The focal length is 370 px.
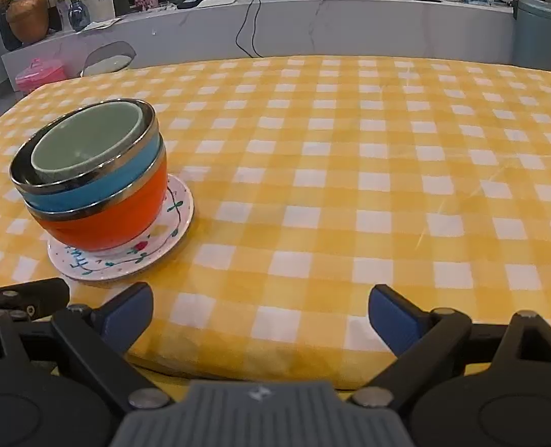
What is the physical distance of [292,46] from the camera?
168.4 cm

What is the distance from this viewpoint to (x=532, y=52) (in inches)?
49.41

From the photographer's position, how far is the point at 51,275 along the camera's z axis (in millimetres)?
308

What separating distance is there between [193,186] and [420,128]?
0.28 metres

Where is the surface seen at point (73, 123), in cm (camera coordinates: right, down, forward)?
(-16.9, -8.2, 28.1)

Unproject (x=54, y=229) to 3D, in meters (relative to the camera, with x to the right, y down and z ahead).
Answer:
(-0.162, 0.006, 0.248)

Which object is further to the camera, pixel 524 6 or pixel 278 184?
pixel 524 6

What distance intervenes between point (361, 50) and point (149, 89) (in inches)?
52.47

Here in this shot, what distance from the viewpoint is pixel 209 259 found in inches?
12.32

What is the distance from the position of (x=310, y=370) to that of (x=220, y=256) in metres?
0.12

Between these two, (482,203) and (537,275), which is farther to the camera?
(482,203)

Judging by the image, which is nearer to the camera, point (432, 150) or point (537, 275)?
point (537, 275)

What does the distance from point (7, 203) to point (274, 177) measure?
0.34m

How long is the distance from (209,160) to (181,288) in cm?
17.6

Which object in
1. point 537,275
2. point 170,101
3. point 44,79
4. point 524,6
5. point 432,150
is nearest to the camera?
point 537,275

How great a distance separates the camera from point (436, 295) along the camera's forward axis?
0.858ft

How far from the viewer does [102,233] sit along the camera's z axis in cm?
25.9

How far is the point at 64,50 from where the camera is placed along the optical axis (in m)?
1.86

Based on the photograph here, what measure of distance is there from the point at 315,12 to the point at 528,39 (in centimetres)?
98.0

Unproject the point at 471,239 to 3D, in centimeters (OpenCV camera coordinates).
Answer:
(16.7, 1.6, 29.6)

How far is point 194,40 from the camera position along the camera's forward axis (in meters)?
1.73

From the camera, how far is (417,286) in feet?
0.89

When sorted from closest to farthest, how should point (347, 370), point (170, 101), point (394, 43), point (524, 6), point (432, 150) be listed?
point (347, 370)
point (432, 150)
point (170, 101)
point (524, 6)
point (394, 43)
